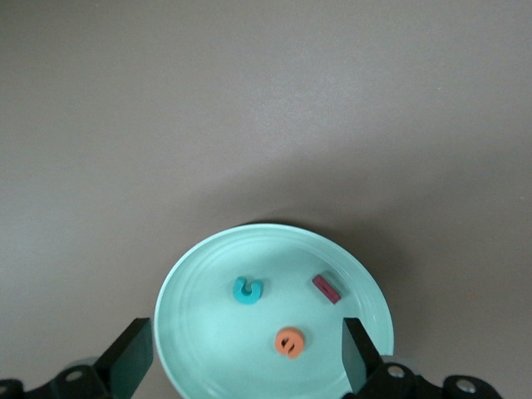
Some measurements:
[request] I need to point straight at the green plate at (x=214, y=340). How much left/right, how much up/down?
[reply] left 3.8 centimetres / down 7.2 centimetres
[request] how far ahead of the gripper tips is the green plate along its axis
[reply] roughly 11.8 centimetres
